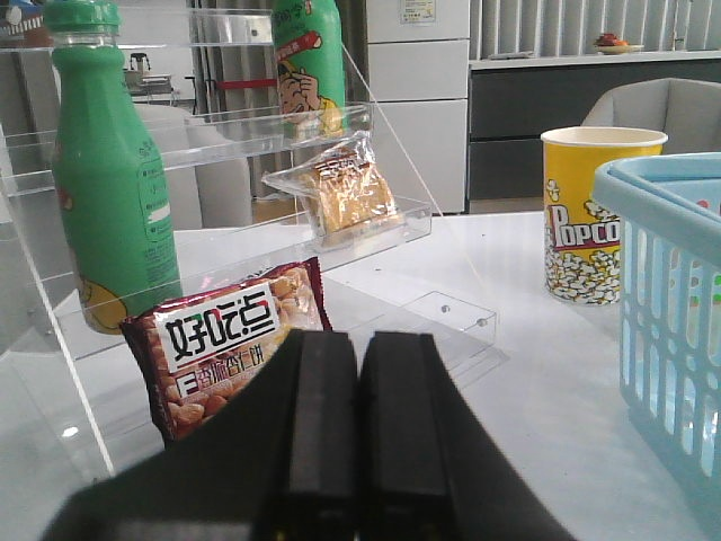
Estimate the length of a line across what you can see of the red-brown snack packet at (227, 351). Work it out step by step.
Real span ≈ 13.1 cm
Endpoints: (144, 380), (327, 318)
Span in the image = √((327 − 144)² + (380 − 318)²) = 193 px
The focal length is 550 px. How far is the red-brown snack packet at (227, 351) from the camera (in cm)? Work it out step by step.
Depth = focal length × real span / span in the image = 550 × 13.1 / 193 = 37.3 cm
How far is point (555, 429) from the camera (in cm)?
40.9
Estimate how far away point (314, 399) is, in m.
0.090
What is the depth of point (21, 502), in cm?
36.5
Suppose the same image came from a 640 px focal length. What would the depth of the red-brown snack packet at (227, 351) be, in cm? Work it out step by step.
Depth = focal length × real span / span in the image = 640 × 13.1 / 193 = 43.4 cm
